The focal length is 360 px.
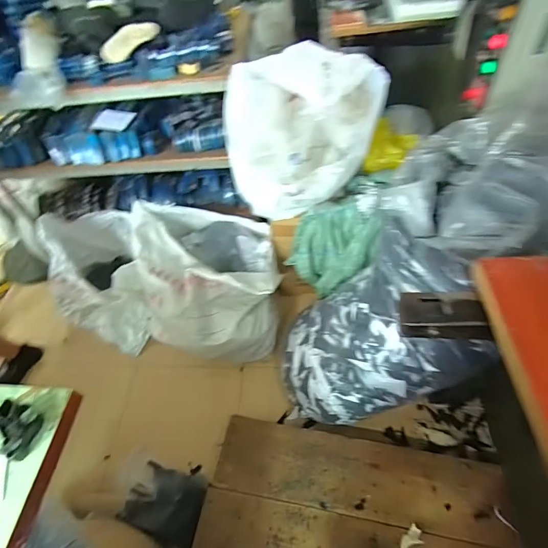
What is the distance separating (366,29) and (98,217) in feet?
4.274

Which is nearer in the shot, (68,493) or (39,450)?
(39,450)

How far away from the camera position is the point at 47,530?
75.2cm

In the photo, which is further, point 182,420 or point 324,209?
point 182,420

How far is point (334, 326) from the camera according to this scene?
1.241 m

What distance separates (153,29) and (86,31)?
0.220 m

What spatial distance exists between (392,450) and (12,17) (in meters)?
1.967

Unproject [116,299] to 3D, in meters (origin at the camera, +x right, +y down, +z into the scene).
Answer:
(-0.688, 0.110, 1.564)

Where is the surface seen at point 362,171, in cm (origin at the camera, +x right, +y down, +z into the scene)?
(34.3, -39.9, 139.5)

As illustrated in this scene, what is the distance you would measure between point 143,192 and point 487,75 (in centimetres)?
134.0

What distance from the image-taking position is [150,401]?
158.0 centimetres

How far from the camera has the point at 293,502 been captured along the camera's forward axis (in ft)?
3.842

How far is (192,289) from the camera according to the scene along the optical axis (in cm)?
140.3

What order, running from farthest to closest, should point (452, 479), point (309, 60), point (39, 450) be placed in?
point (452, 479)
point (309, 60)
point (39, 450)

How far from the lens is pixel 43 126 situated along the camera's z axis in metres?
1.373

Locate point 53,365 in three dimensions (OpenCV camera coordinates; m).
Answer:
(-1.047, 0.433, 1.702)

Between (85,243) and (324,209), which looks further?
(85,243)

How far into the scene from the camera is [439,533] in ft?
3.527

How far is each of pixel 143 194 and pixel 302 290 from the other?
87.2 cm

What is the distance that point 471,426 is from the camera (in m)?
1.358

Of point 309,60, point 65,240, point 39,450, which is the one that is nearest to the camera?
point 39,450

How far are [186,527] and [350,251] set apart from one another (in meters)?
1.085

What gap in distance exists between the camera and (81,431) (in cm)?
146.9
